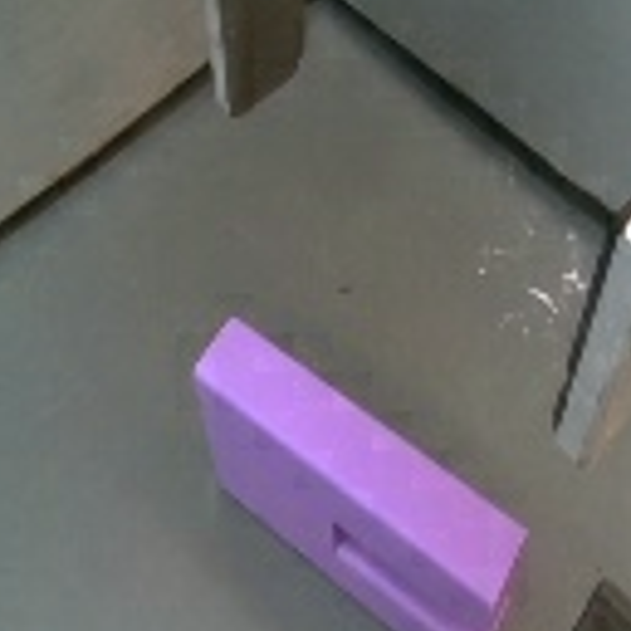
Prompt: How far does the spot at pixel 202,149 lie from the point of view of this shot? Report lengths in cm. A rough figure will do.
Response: About 35 centimeters

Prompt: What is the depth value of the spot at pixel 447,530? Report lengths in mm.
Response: About 197 millimeters

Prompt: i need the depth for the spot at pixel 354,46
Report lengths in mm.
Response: About 382 millimeters

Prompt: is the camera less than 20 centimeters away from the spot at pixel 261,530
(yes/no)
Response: No

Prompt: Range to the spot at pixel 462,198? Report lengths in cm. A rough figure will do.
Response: About 33 centimeters

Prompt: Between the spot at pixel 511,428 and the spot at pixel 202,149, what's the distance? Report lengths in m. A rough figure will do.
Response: About 0.17 meters

